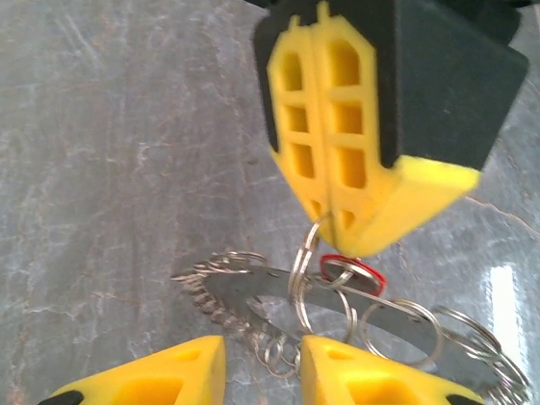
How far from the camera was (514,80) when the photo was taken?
101 mm

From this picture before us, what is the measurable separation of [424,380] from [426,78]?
0.060 meters

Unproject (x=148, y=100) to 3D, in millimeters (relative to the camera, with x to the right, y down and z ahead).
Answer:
(-118, -99, 365)

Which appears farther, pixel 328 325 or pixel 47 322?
pixel 47 322

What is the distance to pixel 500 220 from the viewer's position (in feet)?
0.852

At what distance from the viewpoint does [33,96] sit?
0.394 m

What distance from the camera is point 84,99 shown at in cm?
37.9

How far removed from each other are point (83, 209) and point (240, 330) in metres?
0.172

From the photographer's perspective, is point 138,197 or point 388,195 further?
point 138,197

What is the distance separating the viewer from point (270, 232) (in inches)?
11.02

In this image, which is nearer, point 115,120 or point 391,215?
point 391,215

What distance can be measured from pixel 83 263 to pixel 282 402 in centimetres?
18.2

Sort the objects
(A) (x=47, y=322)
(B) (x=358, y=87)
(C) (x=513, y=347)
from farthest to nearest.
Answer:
(A) (x=47, y=322) > (C) (x=513, y=347) > (B) (x=358, y=87)

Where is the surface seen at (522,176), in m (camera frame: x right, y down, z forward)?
(0.179, -0.018, 0.273)

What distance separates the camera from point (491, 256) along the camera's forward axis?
249 mm

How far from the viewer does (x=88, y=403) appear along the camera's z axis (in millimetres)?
59

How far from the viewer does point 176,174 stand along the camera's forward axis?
0.317 metres

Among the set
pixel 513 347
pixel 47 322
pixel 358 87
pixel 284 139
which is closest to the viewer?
pixel 358 87

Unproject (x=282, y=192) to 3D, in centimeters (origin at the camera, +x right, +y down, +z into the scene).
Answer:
(0.9, -0.7, 29.4)

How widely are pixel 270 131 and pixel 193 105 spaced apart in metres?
0.255

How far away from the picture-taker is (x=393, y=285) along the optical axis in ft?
0.817

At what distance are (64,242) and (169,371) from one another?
10.81 inches

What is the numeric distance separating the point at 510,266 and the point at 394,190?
20.6 cm
